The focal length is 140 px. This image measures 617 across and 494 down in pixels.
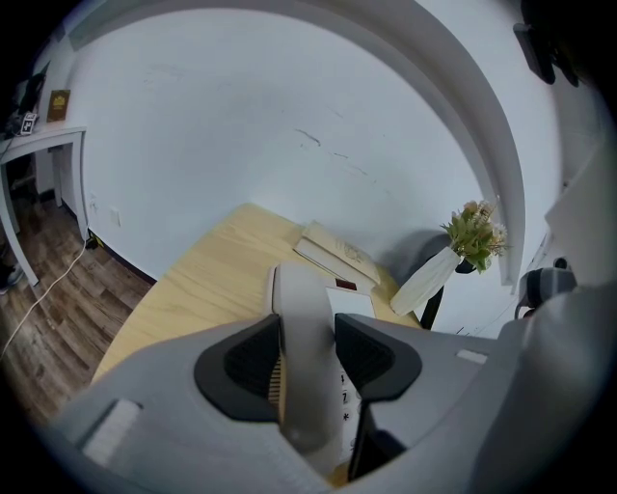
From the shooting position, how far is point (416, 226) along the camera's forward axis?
522mm

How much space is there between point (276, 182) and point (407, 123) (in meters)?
0.47

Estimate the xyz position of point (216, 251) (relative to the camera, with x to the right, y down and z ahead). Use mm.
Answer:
(-161, 10, 231)

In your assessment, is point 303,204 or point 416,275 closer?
point 416,275

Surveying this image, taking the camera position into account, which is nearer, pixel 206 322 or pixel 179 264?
pixel 206 322

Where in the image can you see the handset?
(304, 329)

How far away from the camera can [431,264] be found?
30.2 centimetres

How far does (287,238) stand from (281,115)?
357mm

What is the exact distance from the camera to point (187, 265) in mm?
178

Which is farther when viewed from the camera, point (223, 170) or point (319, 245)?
point (223, 170)

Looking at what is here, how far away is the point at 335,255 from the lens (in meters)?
0.33

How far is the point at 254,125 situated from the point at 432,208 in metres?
0.71

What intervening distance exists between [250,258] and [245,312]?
111 mm

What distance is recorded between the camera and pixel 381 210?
19.14 inches

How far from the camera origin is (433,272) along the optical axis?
289mm

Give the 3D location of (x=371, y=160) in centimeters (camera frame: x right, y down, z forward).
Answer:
(20.0, -26.8, 40.1)

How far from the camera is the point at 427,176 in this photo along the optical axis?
0.42m

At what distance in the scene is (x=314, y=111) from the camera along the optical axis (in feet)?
1.07
